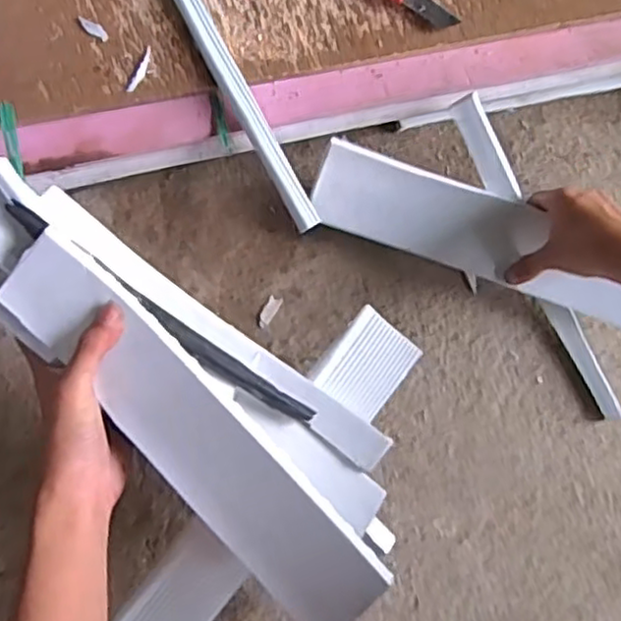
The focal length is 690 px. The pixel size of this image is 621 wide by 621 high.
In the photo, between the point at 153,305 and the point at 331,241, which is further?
the point at 331,241

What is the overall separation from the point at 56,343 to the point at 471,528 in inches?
12.96

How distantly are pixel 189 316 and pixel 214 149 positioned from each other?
0.164 m

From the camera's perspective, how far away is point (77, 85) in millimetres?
524

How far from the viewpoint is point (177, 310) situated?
43.4 cm

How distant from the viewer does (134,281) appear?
0.428 meters

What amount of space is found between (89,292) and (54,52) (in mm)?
241

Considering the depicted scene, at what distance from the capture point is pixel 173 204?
574mm

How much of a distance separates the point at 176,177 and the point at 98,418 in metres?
0.244

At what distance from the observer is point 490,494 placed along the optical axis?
1.784ft

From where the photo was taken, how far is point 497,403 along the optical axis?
1.811ft

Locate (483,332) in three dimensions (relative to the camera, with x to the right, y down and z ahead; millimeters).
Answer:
(140, 14, 559)

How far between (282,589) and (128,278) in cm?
19.6

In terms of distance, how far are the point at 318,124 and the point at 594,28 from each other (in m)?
0.235

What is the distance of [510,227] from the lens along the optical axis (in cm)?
52.7

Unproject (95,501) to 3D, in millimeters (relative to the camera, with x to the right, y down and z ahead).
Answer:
(-120, 103, 409)

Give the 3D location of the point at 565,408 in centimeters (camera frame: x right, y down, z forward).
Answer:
(19.9, 7.2, 54.9)

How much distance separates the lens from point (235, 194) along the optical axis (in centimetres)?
57.4

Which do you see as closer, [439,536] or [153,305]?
[153,305]

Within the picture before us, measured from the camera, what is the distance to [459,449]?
0.548 metres
